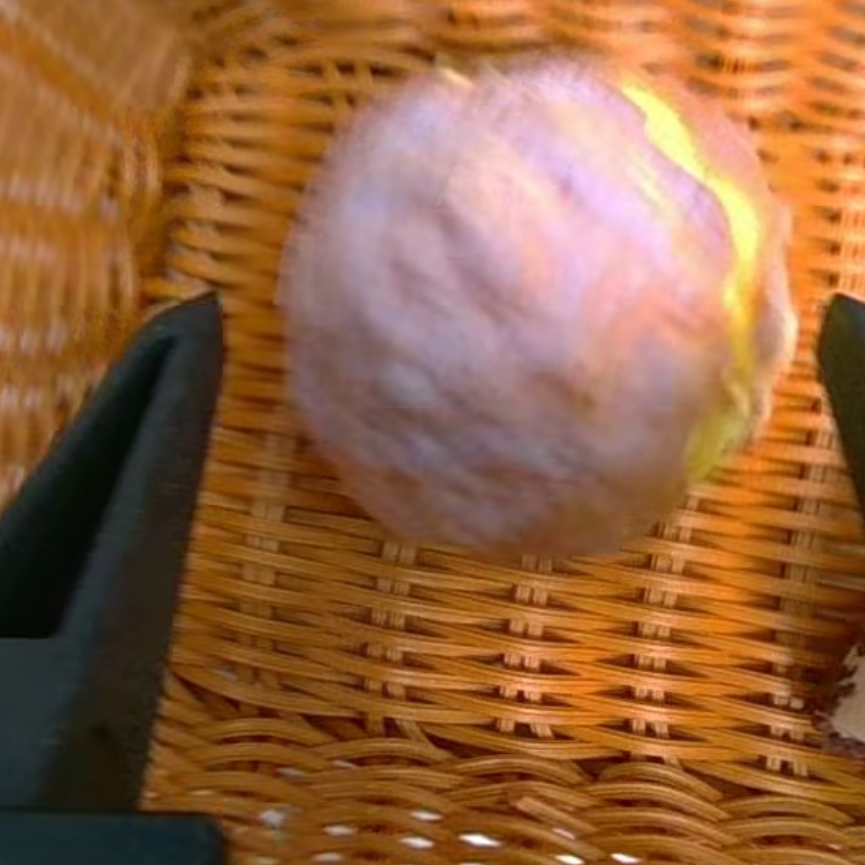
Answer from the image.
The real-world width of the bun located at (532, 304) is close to 7 centimetres.
